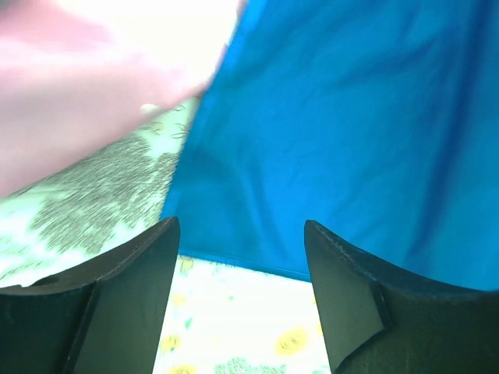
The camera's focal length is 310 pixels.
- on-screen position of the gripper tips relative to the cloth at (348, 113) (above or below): below
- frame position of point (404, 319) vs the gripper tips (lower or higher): lower
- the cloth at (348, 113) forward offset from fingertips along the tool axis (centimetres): 12.0
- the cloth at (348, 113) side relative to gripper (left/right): right
